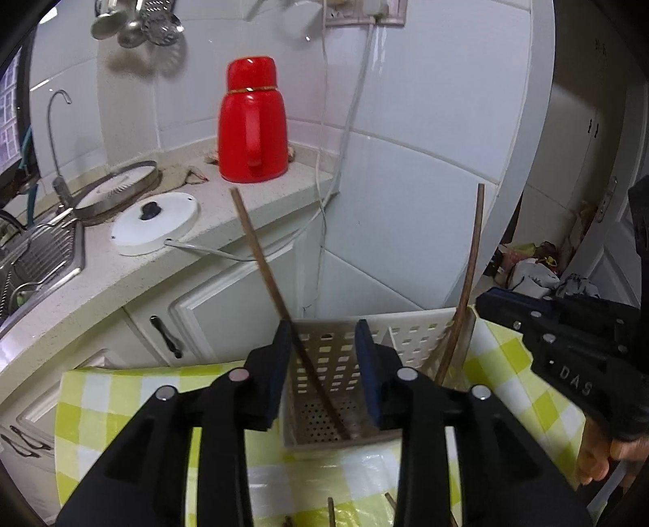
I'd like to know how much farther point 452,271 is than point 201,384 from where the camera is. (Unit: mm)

169 mm.

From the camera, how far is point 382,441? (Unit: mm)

105 mm.

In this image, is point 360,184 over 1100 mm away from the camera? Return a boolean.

False

